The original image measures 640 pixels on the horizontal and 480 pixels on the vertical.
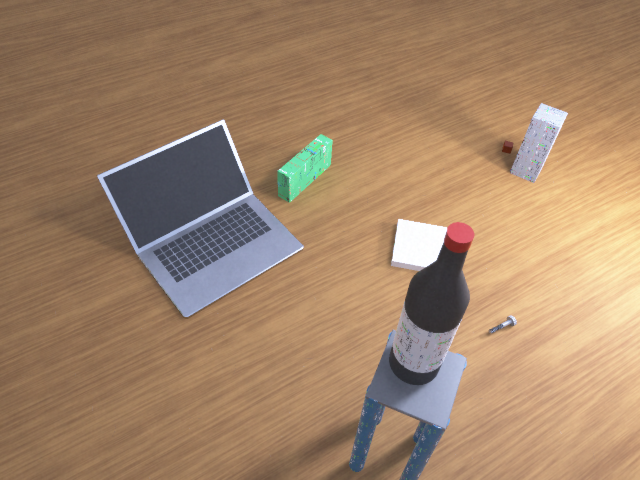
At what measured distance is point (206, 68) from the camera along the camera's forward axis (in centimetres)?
183.9

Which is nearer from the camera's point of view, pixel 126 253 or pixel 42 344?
pixel 42 344

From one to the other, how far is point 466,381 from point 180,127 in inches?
41.21

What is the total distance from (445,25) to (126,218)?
137.0 cm

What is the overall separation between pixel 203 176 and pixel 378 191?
0.457m

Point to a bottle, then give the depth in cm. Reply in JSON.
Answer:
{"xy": [432, 311], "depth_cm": 68.9}

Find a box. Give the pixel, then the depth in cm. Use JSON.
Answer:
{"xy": [416, 244], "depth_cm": 138.5}

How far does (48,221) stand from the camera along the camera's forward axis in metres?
1.412

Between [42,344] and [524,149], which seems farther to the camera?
[524,149]

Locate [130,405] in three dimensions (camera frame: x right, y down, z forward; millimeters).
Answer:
(-372, 325, 1125)

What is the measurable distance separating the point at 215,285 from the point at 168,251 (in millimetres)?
153

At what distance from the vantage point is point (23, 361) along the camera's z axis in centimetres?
117.5

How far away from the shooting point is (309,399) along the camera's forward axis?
1148 millimetres

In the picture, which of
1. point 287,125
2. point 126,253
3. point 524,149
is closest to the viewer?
point 126,253

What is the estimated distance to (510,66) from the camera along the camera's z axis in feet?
6.282

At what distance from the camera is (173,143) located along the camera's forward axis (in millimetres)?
1348

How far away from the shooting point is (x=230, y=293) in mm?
1297

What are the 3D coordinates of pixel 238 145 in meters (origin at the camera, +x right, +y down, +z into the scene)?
(-0.229, -0.266, 1.614)

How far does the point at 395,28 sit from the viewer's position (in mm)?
2035
